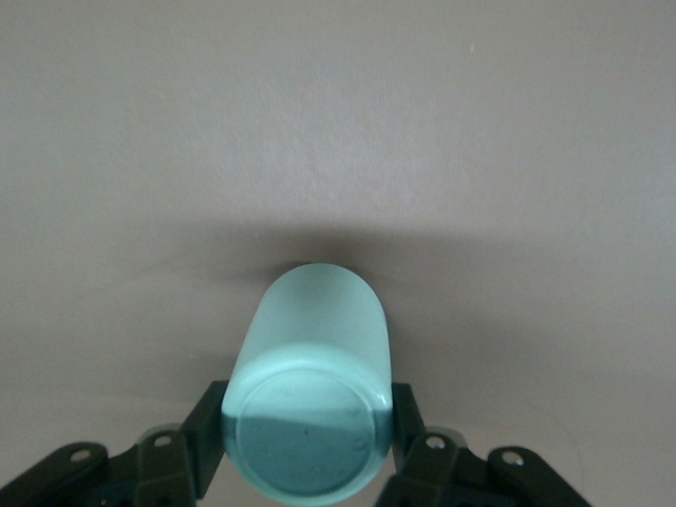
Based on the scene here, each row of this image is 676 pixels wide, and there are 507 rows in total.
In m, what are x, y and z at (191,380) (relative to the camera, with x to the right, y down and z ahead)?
(-0.080, 0.067, 0.218)

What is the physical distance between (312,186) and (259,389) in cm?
11.1

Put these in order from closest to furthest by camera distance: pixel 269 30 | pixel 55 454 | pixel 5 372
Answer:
pixel 55 454, pixel 269 30, pixel 5 372

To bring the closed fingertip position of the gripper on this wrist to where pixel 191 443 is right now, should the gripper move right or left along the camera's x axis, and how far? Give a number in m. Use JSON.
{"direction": "left", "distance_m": 0.032}

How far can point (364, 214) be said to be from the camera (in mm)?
208

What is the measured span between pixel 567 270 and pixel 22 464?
12.32 inches

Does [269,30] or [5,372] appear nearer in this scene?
[269,30]

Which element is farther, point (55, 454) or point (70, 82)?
point (70, 82)

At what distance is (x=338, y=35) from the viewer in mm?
197

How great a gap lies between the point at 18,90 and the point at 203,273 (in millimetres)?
126

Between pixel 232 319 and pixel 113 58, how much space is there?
0.464ft

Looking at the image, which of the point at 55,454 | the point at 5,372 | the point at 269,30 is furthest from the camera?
the point at 5,372

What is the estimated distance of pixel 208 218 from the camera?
20.7 cm

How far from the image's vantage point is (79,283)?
0.692 feet

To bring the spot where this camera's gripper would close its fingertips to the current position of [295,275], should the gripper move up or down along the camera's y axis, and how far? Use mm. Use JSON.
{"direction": "up", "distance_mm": 50}

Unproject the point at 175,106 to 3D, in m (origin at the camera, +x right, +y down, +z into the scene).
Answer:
(-0.081, -0.074, 0.200)

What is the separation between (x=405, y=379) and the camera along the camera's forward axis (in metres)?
0.22

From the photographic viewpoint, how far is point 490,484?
0.10m

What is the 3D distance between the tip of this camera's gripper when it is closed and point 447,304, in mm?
90

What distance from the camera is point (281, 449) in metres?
0.13

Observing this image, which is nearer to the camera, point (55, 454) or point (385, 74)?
point (55, 454)

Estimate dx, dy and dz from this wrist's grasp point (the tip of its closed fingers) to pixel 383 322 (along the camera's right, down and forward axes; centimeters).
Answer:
(3.1, -2.8, 3.1)

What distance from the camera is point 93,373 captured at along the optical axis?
21.7 centimetres

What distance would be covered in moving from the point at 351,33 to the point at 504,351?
18.0 centimetres

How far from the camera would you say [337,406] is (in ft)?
0.41

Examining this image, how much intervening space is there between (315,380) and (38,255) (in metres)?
0.17

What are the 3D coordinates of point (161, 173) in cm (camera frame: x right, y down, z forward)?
(-9.0, -4.1, 20.4)
